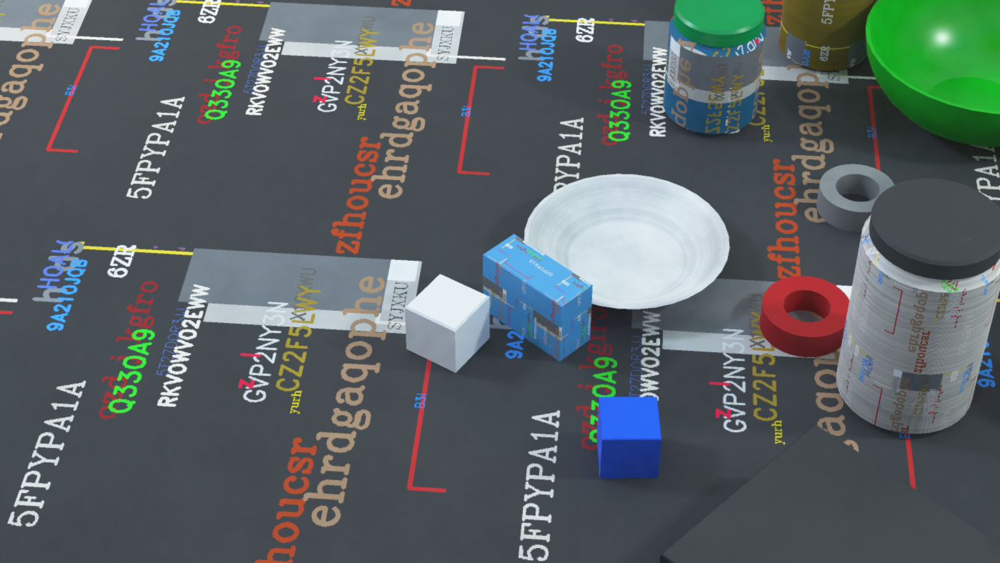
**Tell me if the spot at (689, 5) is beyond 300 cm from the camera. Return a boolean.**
False

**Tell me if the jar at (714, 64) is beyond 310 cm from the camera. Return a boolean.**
False

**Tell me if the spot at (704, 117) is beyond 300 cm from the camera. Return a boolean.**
False

